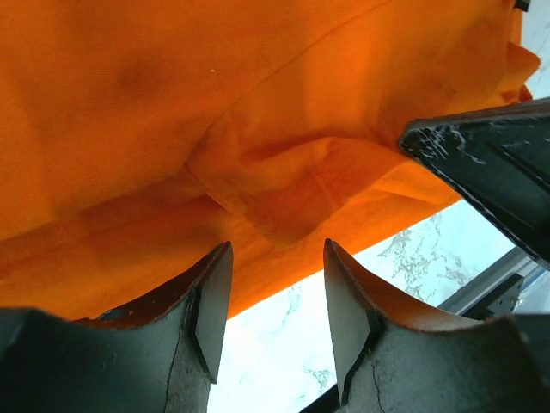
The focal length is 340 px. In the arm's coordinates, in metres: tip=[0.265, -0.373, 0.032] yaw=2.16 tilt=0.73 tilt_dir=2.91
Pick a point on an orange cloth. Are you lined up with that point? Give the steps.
Orange cloth: pixel (173, 128)
Spot straight below the gripper: (276, 249)
Gap right in the picture ≈ -0.036 m
Gap up in the picture ≈ 0.056 m
Picture right, in the arm's axes = (cos(yaw), sin(yaw)) = (cos(2.16), sin(2.16)) = (-0.556, 0.831)
Picture up, in the arm's axes = (-sin(yaw), cos(yaw)) = (-0.831, -0.556)
Move = gap right · picture right + gap up · picture up = -0.036 · (-0.556, 0.831) + 0.056 · (-0.831, -0.556) = (-0.027, -0.061) m
Target = tip + move = (0.265, -0.373) + (-0.027, -0.061) = (0.238, -0.434) m
Length of the move = √((-0.027)² + (-0.061)²) = 0.067 m
Lined up (within 0.02 m)? 0.067 ≥ 0.02, so no
